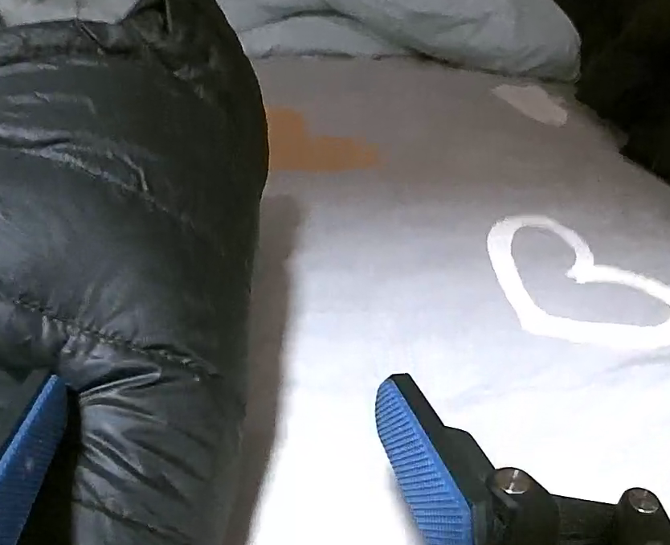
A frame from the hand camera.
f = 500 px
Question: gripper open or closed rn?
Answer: Open, fingers wide apart

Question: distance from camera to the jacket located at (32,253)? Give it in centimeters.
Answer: Estimated at 9.7 centimetres.

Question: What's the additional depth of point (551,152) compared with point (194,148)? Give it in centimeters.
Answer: About 27.1 centimetres.

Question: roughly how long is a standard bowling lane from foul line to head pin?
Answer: It's 60 feet, or about 18.3 m.

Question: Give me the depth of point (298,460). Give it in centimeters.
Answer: Estimated at 16.8 centimetres.

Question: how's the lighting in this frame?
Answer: It's uneven, with the sheet blown out near the bottom and the top of the frame much dimmer.

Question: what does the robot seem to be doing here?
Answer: It looks like it's about to grab or move a dark quilted, puffy item lying on a bed.

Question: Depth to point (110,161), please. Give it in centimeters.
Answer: It's 11.5 centimetres away.

